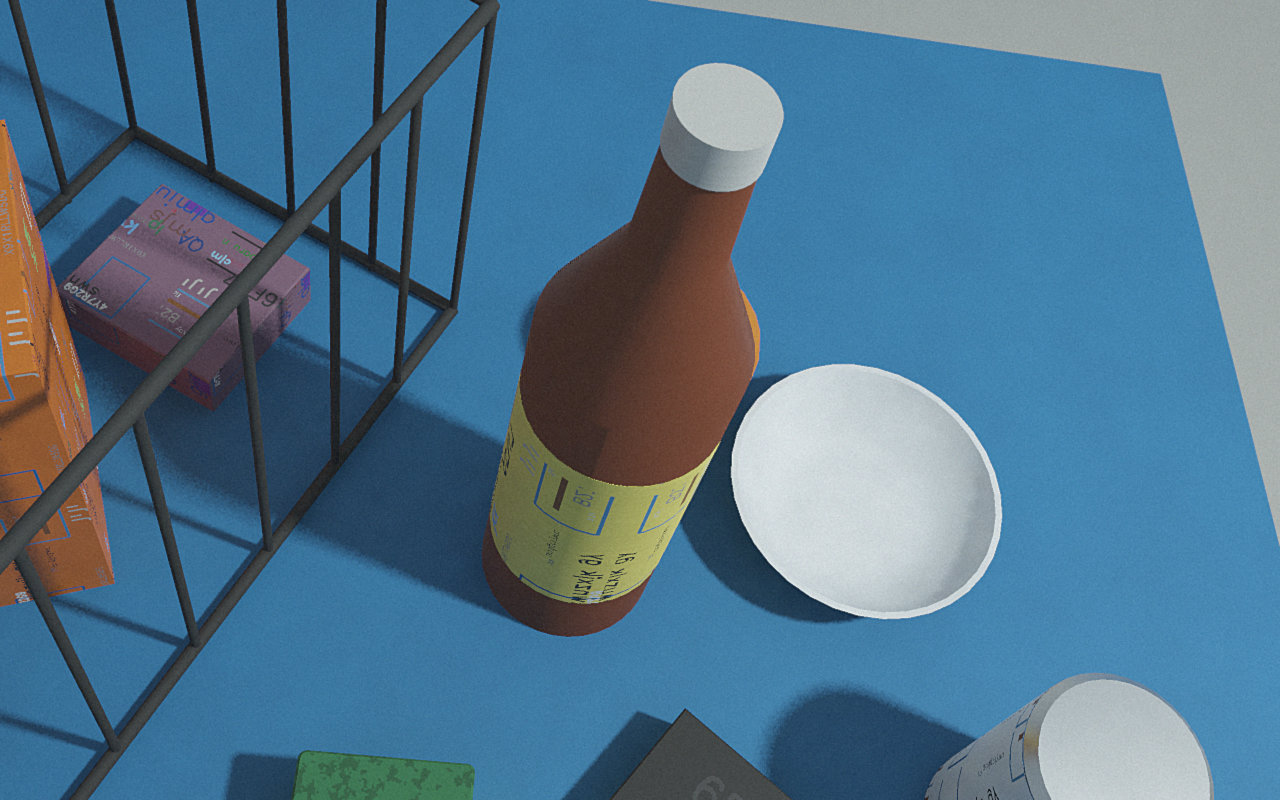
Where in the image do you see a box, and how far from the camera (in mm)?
(175, 288), 617 mm

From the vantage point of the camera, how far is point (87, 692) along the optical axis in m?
0.47

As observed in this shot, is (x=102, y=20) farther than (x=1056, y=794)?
Yes

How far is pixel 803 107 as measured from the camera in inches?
30.80

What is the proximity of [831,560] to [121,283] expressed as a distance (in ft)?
1.13

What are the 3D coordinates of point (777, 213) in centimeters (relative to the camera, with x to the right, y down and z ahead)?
(7.4, -10.0, 74.0)

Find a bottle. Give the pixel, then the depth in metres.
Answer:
(632, 372), 0.427 metres

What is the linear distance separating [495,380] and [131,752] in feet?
0.75

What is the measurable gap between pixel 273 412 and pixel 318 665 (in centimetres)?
12.2

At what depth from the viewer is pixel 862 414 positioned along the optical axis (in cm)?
67.0

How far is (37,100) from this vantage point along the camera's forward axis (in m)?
0.60

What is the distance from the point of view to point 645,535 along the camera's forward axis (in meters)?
0.52

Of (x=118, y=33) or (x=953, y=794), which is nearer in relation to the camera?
(x=953, y=794)

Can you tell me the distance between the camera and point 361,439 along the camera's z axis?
623 mm

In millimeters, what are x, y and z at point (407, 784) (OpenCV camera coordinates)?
(-88, 146, 521)

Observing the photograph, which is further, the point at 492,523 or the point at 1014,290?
the point at 1014,290

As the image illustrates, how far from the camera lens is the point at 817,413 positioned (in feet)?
2.18

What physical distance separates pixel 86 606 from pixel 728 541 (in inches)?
10.98

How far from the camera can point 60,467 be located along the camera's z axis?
47.9 centimetres
